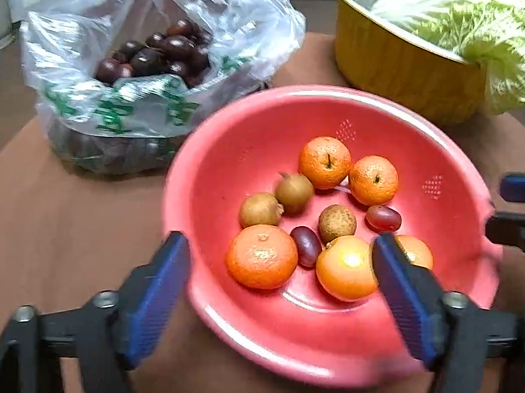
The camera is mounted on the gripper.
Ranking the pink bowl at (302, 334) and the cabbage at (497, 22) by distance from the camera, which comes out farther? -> the cabbage
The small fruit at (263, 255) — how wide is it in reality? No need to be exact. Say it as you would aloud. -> four centimetres
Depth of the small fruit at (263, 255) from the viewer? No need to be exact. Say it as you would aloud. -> sixteen centimetres
